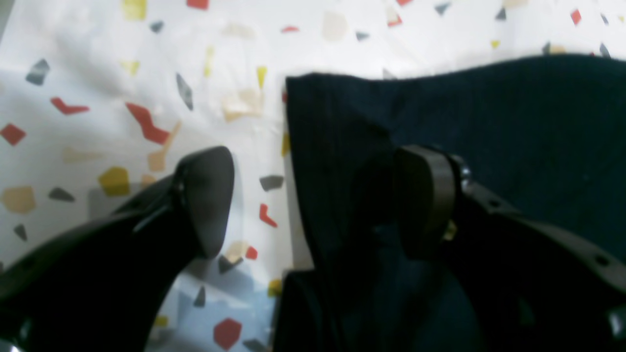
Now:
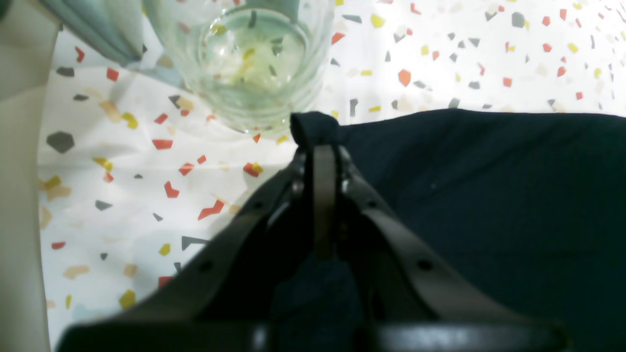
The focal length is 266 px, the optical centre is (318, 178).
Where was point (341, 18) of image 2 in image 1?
out of view
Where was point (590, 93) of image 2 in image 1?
out of view
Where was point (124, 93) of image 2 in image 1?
out of view
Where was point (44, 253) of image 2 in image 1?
out of view
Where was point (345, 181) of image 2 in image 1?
on the gripper
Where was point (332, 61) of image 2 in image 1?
out of view
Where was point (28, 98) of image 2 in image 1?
out of view
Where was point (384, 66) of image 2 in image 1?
out of view
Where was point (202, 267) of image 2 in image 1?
on the gripper
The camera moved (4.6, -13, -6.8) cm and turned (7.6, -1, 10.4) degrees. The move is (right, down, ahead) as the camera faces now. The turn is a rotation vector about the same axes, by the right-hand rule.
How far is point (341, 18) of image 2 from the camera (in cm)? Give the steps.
Same point in image 1: out of view, so can't triangulate
Depth by eye ≈ 21.8 cm
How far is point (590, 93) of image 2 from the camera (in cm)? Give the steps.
Same point in image 1: out of view, so can't triangulate
Depth by eye ≈ 22.9 cm
